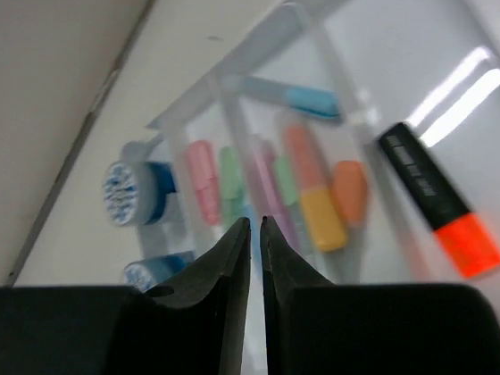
1. If someone said the pink highlighter at pixel 202,171 is to the right of the blue highlighter at pixel 319,104 in this photo, would they be wrong?
Yes
2. If this photo were mirrored left-to-right, would the blue highlighter at pixel 319,104 appear on the right or left of the pink highlighter at pixel 202,171?
Left
